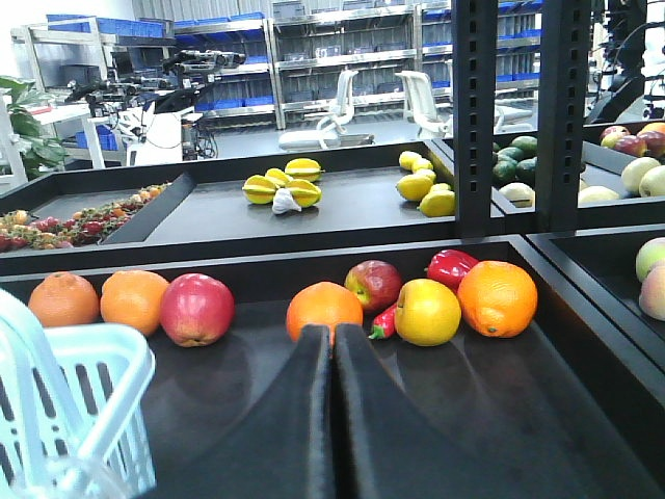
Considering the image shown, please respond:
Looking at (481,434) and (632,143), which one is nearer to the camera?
(481,434)

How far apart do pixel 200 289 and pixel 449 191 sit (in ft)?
1.955

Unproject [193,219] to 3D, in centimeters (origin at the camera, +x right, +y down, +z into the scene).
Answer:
(-33.6, -2.6, 125.2)

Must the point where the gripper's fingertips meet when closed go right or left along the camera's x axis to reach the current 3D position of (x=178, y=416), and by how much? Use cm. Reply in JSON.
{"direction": "left", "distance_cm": 16.8}

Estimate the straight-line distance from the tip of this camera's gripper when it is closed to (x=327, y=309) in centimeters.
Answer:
48.9

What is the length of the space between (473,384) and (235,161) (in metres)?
1.148

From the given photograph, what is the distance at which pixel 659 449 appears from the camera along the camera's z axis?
1.399 feet

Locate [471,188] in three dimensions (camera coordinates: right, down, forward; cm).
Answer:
(21.2, -6.4, 78.9)

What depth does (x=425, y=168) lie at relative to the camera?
135.6 centimetres

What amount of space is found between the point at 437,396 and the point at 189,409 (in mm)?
273

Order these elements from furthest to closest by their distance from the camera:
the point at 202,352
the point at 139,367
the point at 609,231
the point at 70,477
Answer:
1. the point at 609,231
2. the point at 202,352
3. the point at 139,367
4. the point at 70,477

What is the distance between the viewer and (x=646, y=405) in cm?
44.1

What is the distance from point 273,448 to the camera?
6.9 centimetres

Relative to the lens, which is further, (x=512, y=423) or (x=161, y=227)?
(x=161, y=227)

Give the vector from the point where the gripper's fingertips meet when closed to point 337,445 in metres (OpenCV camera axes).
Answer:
(0.001, 0.012, -0.018)

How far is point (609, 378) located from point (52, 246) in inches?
40.84

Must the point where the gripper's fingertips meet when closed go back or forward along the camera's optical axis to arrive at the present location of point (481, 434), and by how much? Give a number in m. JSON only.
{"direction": "forward", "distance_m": 0.376}

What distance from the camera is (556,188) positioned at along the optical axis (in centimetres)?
77.9

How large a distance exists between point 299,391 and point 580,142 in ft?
2.548

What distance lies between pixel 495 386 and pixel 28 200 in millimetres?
1372

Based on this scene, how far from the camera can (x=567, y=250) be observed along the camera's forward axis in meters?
0.768

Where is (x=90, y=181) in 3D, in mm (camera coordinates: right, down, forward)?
(-737, -150, 1583)

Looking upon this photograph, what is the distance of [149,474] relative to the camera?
0.382 meters

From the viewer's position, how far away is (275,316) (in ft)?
2.490

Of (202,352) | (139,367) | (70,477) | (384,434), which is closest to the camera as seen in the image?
(384,434)

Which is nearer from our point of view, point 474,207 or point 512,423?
point 512,423

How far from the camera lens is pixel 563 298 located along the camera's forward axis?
1.968ft
